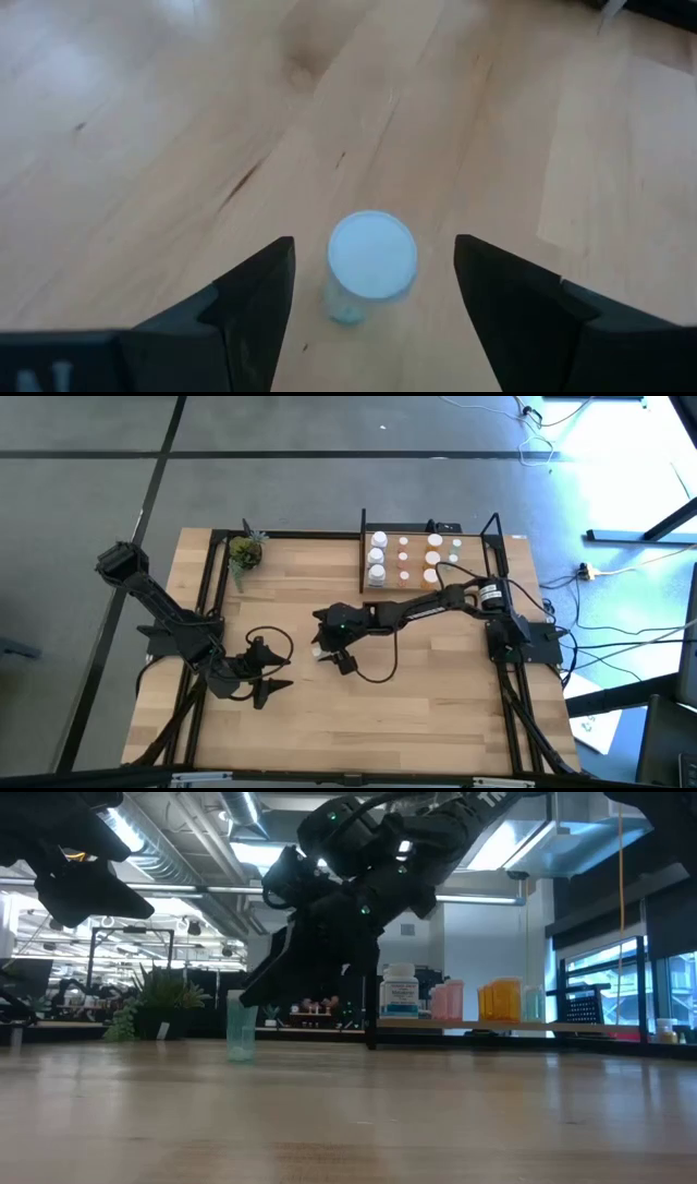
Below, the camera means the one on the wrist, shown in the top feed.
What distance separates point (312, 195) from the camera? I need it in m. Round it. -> 0.18
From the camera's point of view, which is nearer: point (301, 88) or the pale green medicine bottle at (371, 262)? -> pale green medicine bottle at (371, 262)
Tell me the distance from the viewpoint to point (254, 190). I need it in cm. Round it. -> 17
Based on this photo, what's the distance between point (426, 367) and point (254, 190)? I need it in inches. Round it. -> 4
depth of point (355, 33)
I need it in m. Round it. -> 0.24
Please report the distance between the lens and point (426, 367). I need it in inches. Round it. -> 6
